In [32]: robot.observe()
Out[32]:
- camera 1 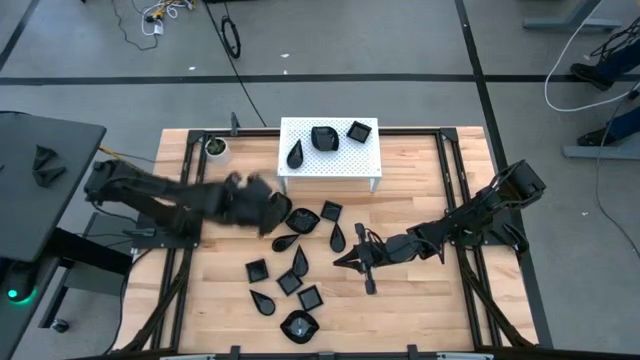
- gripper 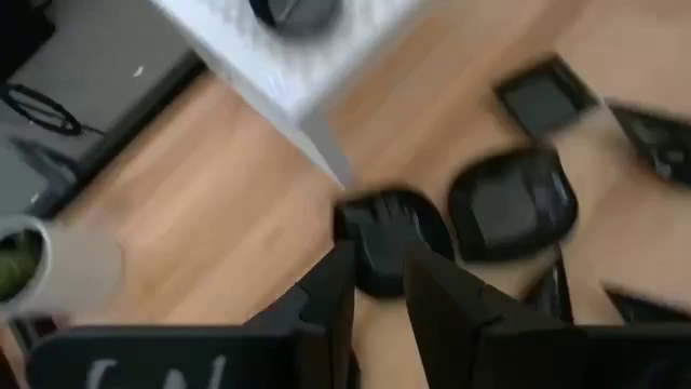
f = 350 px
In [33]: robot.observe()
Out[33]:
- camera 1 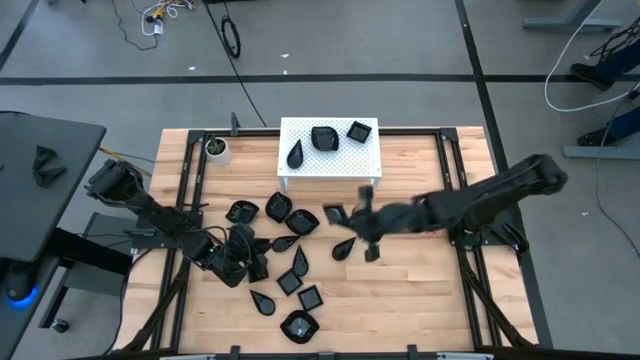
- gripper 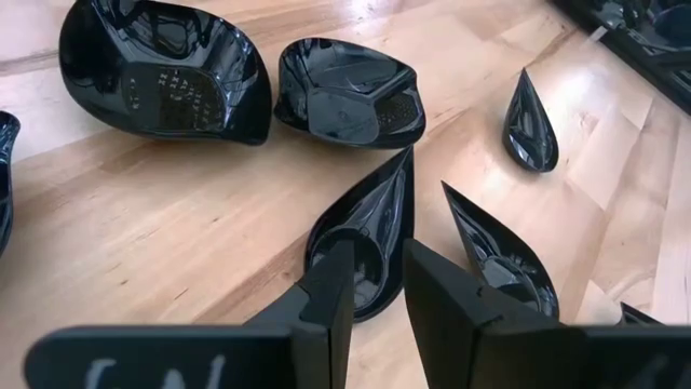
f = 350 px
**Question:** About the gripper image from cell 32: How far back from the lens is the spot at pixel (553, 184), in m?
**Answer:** 0.257

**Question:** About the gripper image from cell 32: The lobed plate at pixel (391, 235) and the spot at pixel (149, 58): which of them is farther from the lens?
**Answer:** spot at pixel (149, 58)

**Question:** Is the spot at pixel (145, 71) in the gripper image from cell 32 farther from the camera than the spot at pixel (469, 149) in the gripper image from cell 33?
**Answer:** Yes.

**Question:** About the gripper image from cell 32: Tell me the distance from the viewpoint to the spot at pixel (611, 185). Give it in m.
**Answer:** 0.270

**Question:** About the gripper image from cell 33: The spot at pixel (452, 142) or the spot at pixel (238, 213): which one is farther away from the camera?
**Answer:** spot at pixel (452, 142)

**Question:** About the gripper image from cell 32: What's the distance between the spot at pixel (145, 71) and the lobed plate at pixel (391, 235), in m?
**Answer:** 1.744

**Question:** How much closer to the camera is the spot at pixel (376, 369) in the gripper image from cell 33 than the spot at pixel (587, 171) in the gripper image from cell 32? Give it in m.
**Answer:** 0.128

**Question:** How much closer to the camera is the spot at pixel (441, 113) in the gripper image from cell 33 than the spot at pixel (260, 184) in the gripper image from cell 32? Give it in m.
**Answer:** 0.072

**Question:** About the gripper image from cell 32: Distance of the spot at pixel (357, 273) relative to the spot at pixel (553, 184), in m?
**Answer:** 0.160

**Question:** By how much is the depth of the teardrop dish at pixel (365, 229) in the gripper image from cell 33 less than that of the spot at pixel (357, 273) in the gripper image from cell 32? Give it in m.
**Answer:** 0.096

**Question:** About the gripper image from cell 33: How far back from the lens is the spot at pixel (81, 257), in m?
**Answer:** 0.130

